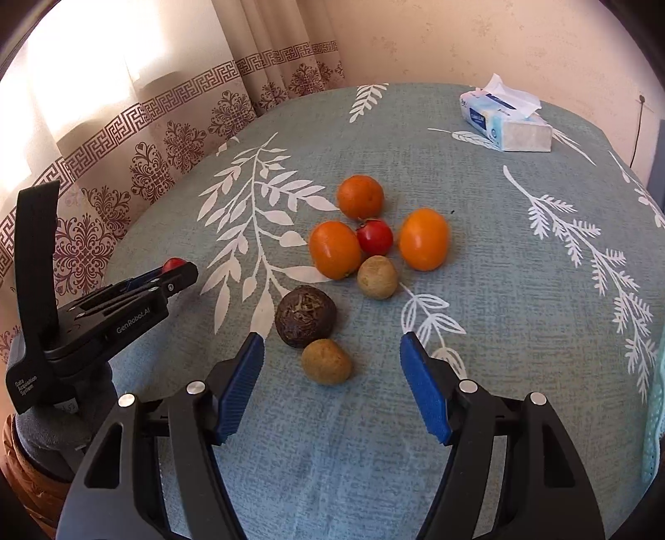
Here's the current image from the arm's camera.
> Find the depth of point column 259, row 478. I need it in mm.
105 millimeters
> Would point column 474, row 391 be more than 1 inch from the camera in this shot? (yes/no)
Yes
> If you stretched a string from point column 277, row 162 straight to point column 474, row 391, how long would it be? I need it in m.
0.335 meters
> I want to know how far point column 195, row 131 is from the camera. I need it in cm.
46.4 centimeters
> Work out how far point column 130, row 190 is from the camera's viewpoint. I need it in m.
0.349 meters
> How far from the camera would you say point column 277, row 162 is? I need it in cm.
31.9 centimeters
